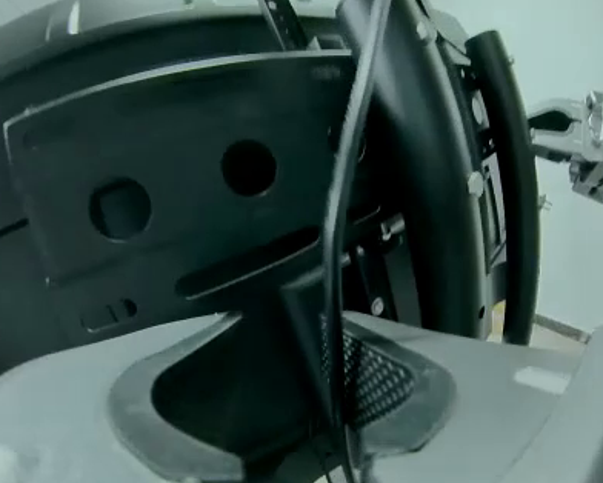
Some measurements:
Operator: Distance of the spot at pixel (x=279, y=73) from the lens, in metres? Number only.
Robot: 0.109
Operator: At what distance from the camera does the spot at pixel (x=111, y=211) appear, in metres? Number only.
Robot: 0.083
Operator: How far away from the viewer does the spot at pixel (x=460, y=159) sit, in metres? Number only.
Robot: 0.116
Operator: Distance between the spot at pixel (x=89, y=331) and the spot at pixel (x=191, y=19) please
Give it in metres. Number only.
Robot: 0.272
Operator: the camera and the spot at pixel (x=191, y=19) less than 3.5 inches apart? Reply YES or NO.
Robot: NO
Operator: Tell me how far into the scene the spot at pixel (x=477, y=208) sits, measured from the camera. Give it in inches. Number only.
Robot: 4.9
